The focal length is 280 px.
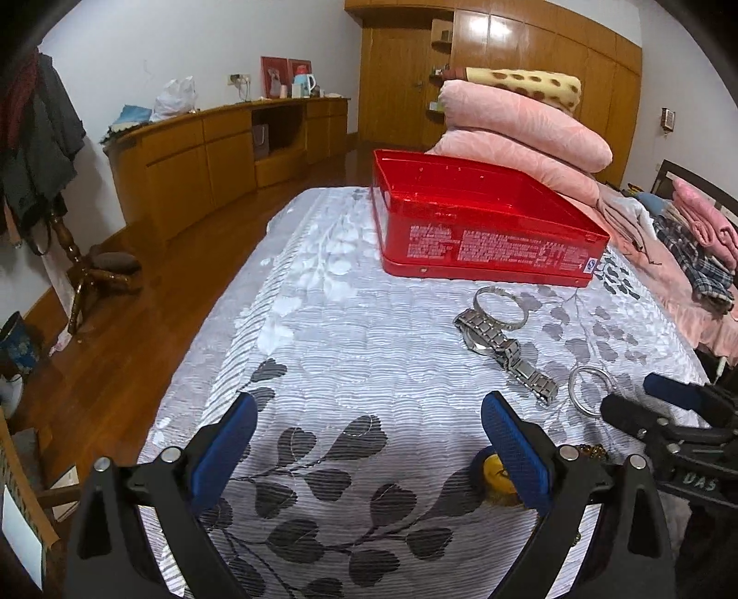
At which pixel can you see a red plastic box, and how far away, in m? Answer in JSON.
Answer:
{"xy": [485, 231], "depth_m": 0.208}

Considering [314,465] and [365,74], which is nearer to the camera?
[314,465]

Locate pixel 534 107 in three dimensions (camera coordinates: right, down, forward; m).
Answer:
(0.544, -0.681, 0.625)

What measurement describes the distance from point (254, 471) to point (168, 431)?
59mm

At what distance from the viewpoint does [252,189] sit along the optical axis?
1594 millimetres

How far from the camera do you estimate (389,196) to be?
0.200 meters

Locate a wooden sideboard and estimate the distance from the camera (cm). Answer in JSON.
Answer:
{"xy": [208, 157], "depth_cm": 115.9}

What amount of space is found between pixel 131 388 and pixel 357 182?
1814 mm

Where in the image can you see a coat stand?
(68,243)

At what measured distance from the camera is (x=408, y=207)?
196 mm

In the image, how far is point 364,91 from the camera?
298.5 cm

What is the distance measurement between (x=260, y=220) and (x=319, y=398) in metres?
1.464

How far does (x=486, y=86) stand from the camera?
0.666 meters

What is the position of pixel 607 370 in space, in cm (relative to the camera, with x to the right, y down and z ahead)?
(19.8, 4.7, 17.0)

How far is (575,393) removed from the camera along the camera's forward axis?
15.5 cm

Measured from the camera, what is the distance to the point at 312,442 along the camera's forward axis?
131 millimetres

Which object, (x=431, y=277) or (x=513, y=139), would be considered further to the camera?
(x=513, y=139)

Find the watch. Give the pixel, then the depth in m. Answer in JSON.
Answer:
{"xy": [503, 350], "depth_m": 0.170}

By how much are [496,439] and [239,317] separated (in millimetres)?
179

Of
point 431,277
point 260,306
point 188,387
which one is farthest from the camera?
point 431,277

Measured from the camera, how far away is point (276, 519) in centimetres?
9.8
